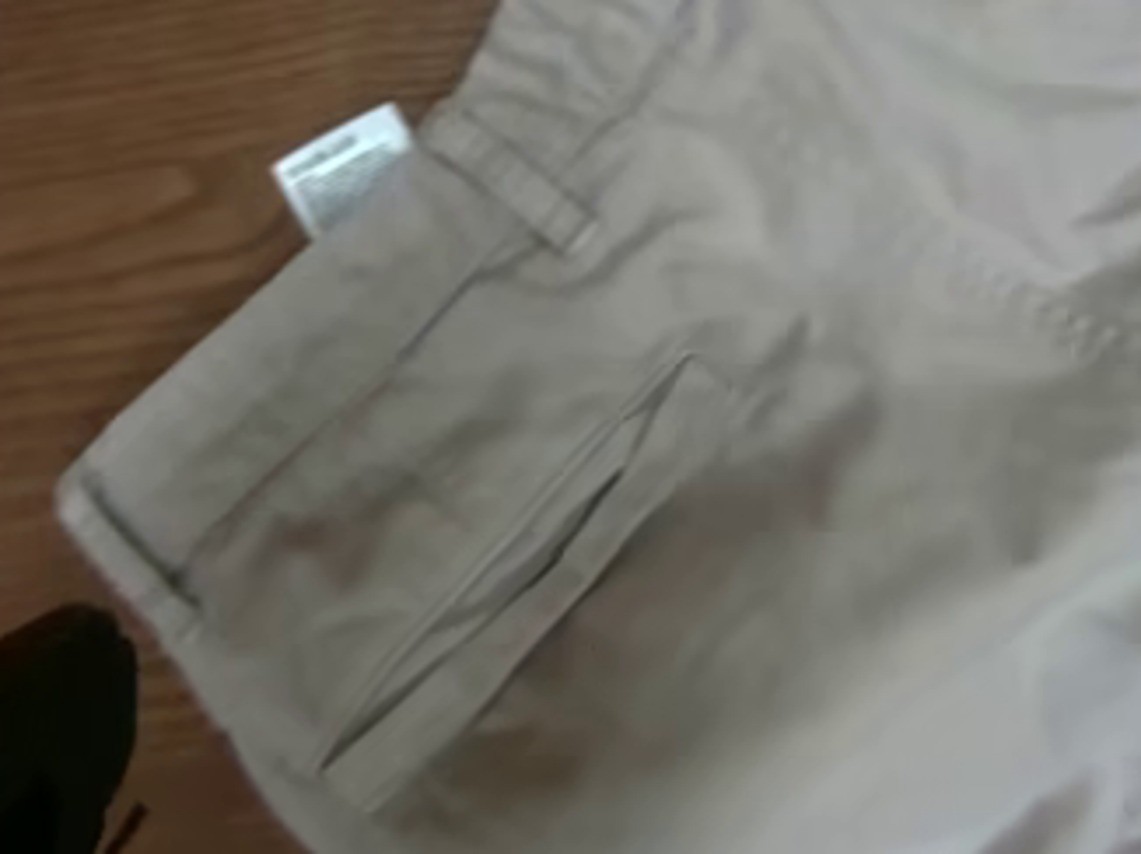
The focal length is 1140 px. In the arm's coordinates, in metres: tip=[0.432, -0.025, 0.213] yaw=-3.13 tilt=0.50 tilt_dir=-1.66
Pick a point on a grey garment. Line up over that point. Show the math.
Grey garment: at (1069, 253)
Where the gripper would land: (630, 424)
Gap right in the image ≈ 0.124 m
Gap up in the image ≈ 0.050 m
Image right, in the arm's axes = (cos(yaw), sin(yaw)) = (cos(-3.13), sin(-3.13)) = (-1.000, -0.012)
Image up, in the arm's axes = (-sin(yaw), cos(yaw)) = (0.012, -1.000)
Move = gap right · image right + gap up · image up = 0.124 · (-1.000, -0.012) + 0.050 · (0.012, -1.000) = (-0.123, -0.051) m
Target = tip + move = (0.432, -0.025) + (-0.123, -0.051) = (0.309, -0.076) m
Distance to move = √((-0.123)² + (-0.051)²) = 0.133 m
Already lined up (within 0.02 m)? 0.133 ≥ 0.02, so no
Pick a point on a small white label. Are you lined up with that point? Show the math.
Small white label: at (330, 173)
Where the gripper would land: (630, 424)
Gap right in the image ≈ -0.083 m
Gap up in the image ≈ 0.069 m
Image right, in the arm's axes = (cos(yaw), sin(yaw)) = (cos(-3.13), sin(-3.13)) = (-1.000, -0.012)
Image up, in the arm's axes = (-sin(yaw), cos(yaw)) = (0.012, -1.000)
Move = gap right · image right + gap up · image up = -0.083 · (-1.000, -0.012) + 0.069 · (0.012, -1.000) = (0.084, -0.068) m
Target = tip + move = (0.432, -0.025) + (0.084, -0.068) = (0.516, -0.093) m
Distance to move = √(0.084² + (-0.068)²) = 0.108 m
Lined up (within 0.02 m)? 0.108 ≥ 0.02, so no
